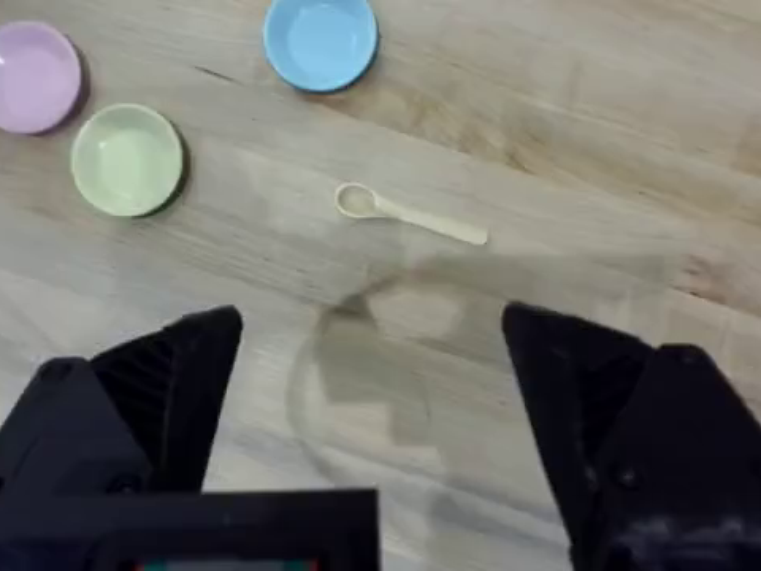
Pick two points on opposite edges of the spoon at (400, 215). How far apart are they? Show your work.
Real size ≈ 11.0 cm
Edges: (335, 194), (484, 243)
Apparent size = √((484 - 335)² + (243 - 194)²) = 157 px
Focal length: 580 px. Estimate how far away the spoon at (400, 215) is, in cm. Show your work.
Depth = focal length · real size / apparent size = 580 · 11.0 / 157 = 40.6 cm
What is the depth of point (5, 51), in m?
0.415
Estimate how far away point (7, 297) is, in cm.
42.1
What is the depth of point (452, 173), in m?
0.408
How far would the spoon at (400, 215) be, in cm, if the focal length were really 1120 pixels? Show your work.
Depth = focal length · real size / apparent size = 1120 · 11.0 / 157 = 78.5 cm
